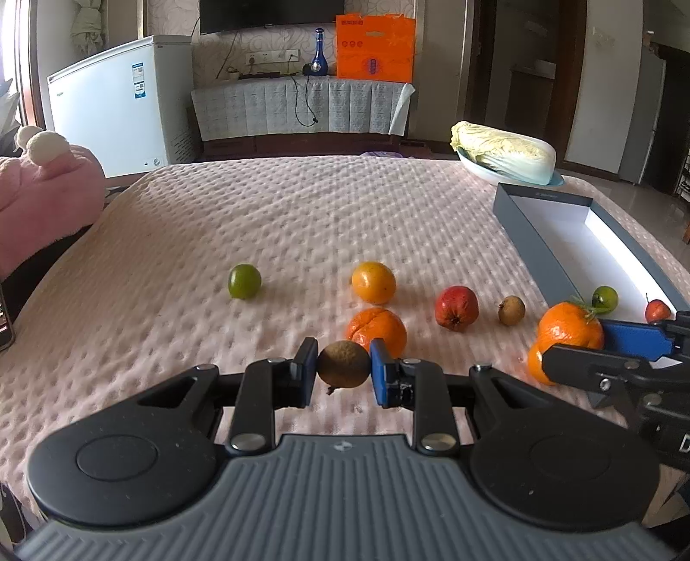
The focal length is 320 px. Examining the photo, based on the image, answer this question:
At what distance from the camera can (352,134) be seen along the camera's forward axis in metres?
1.706

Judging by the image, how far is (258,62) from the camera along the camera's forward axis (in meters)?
1.747

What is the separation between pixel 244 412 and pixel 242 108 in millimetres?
1864

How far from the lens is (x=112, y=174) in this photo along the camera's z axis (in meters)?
1.489

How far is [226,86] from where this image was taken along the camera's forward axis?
1485 mm

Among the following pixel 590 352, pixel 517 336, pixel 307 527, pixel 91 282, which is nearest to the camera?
pixel 307 527

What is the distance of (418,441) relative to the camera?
0.198ft

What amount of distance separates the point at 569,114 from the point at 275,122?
230.6cm

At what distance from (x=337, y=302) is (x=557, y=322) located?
172mm

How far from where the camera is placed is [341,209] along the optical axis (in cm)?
38.9

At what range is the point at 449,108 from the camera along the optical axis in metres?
1.962

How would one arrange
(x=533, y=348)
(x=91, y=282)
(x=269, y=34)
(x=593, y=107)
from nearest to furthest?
(x=533, y=348)
(x=91, y=282)
(x=269, y=34)
(x=593, y=107)

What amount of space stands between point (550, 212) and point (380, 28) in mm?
1484

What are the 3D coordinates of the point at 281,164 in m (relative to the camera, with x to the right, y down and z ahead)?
(-0.105, -0.178, 0.512)

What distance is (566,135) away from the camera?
205.4 cm

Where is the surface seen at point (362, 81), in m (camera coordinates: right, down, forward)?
(0.095, -1.005, 1.506)

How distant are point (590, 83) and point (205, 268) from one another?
300.9 centimetres

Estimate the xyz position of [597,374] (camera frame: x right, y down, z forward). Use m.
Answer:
(0.108, 0.044, 0.101)

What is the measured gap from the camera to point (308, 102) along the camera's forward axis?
5.165ft

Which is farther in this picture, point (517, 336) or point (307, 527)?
point (517, 336)

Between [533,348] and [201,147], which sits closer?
[533,348]

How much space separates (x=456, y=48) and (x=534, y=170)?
186.7 cm

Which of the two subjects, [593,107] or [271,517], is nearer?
[271,517]
